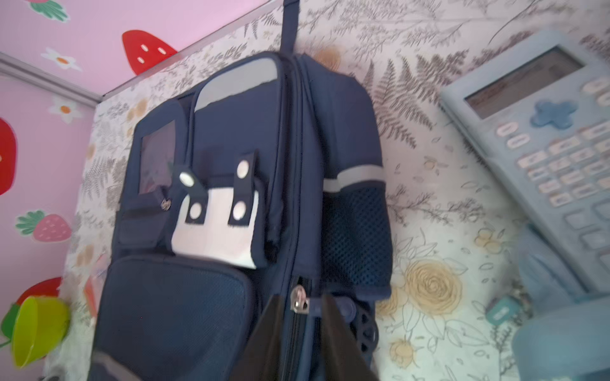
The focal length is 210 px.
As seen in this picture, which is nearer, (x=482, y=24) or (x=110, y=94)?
(x=482, y=24)

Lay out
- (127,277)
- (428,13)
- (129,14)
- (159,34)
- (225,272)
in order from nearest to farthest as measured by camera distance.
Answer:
(225,272) < (428,13) < (127,277) < (129,14) < (159,34)

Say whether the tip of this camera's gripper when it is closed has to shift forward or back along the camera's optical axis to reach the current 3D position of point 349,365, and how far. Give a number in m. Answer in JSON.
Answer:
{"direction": "back", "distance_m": 0.035}

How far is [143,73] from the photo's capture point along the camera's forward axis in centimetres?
49.9

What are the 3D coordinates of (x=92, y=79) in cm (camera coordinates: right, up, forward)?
(-52.4, 24.9, 53.4)

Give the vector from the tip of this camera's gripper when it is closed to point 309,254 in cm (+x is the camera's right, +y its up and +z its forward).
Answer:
(0.7, 0.5, 5.8)

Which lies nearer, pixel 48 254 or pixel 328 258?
pixel 328 258

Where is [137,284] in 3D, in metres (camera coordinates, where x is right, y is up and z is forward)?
(-0.173, -0.098, 0.225)

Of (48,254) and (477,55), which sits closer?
(477,55)

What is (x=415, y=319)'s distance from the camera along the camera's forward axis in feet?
0.56

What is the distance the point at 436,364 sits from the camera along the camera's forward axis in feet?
0.53

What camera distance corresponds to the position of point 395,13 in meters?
0.22

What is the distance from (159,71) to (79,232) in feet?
1.24

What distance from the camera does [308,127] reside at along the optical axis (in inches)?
7.04

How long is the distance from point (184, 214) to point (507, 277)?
0.28 meters

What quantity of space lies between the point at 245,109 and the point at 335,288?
0.17 meters

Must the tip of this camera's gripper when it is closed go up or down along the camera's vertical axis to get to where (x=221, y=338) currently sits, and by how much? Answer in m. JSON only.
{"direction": "down", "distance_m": 0.058}

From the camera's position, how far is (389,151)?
20.3 centimetres

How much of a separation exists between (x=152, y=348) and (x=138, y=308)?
0.135 feet

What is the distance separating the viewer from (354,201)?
0.492 feet

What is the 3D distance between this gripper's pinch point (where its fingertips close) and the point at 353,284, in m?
0.06

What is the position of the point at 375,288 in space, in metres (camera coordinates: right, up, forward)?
(0.048, -0.063, 0.139)

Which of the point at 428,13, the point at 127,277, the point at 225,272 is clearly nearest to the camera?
the point at 225,272

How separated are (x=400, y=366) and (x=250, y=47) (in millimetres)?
394

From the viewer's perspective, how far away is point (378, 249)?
14.4 centimetres

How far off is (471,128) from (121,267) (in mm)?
371

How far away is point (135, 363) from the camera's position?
20.4 cm
